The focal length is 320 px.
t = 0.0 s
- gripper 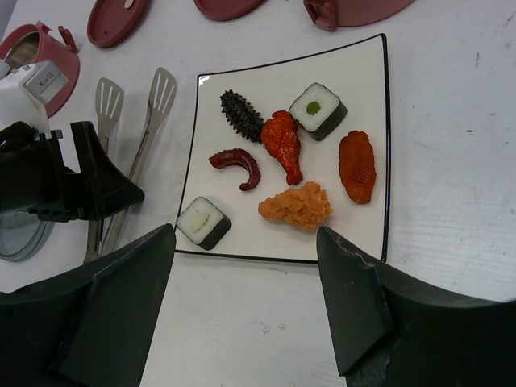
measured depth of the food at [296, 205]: 263 mm
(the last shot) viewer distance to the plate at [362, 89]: 313 mm
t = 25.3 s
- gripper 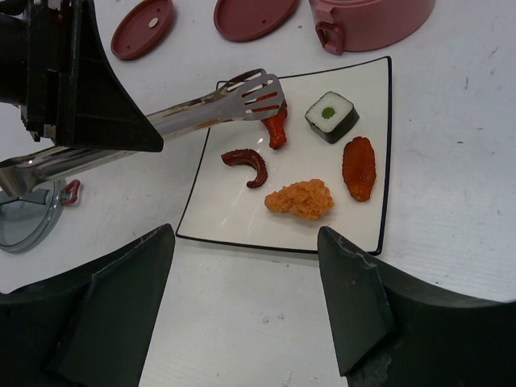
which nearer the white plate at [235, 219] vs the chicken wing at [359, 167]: The chicken wing
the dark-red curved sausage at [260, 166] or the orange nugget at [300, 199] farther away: The dark-red curved sausage
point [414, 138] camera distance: 314 mm
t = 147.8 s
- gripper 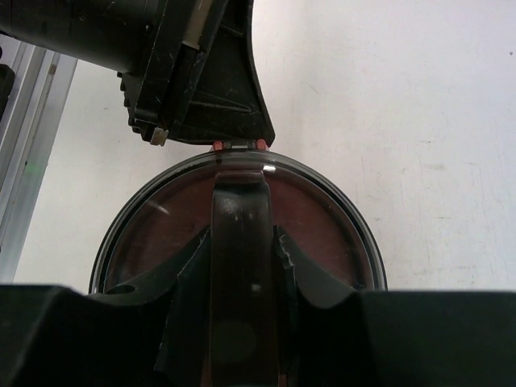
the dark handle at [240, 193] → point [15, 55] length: 408 mm
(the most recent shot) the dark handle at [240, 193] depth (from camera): 129 mm
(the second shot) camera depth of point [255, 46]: 456 mm
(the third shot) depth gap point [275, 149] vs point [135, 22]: 217 mm
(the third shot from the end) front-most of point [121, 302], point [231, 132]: Point [121, 302]
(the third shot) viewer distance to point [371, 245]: 181 mm
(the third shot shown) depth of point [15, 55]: 372 mm
